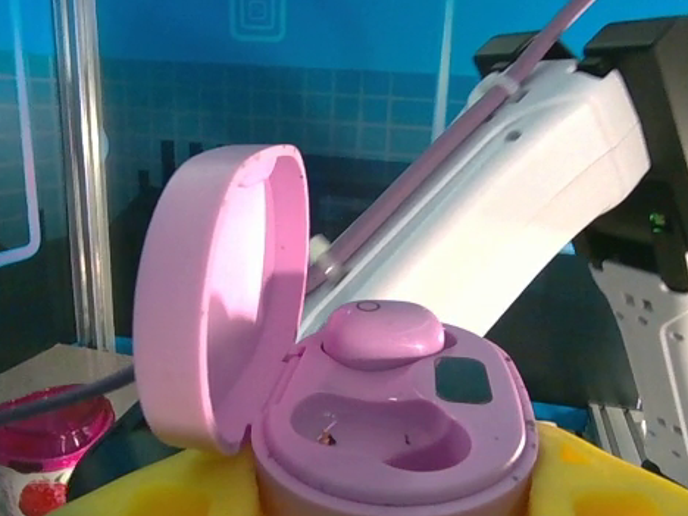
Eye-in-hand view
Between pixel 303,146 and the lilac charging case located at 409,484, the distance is 73 cm.
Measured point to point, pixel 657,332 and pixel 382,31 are 54 cm apart.
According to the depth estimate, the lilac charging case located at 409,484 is 6 cm from the camera.
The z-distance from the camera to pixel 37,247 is 81 cm.
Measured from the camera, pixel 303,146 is 77 cm away.
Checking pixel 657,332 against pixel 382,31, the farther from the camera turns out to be pixel 382,31.
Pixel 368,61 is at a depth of 72 cm.
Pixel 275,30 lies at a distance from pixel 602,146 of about 62 cm.
